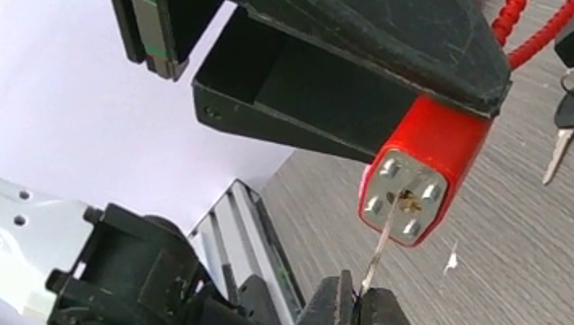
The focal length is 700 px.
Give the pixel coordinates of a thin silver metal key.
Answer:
[377,257]

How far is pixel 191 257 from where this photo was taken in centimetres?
44.8

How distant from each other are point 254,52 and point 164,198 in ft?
1.938

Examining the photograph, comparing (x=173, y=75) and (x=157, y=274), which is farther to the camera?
(x=157, y=274)

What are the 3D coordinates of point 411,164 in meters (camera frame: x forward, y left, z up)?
(0.147, -0.027, 0.000)

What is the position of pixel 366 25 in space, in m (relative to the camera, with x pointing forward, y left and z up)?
(0.149, -0.017, 0.029)

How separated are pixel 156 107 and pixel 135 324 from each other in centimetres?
36.6

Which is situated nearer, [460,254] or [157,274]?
[460,254]

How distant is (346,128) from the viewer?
0.190m

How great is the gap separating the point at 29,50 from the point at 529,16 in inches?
18.11

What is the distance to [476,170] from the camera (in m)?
0.428

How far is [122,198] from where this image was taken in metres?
0.765

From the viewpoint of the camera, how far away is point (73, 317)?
1.337 feet

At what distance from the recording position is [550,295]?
31.6 centimetres

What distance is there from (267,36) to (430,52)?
0.208ft

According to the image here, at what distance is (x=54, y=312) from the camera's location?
407mm

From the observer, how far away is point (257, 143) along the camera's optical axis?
76.7 centimetres
